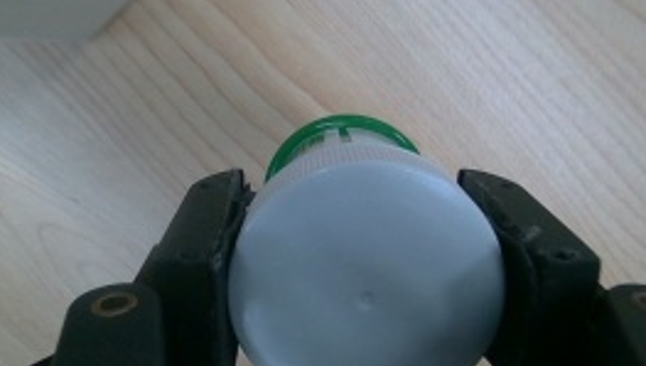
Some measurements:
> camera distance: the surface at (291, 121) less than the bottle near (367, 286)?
no
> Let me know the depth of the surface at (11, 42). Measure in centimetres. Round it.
19 centimetres
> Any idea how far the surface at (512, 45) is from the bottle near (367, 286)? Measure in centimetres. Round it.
14 centimetres
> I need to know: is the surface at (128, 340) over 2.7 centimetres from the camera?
yes
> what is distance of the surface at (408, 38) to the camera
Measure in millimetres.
188 millimetres
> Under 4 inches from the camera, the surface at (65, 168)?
no
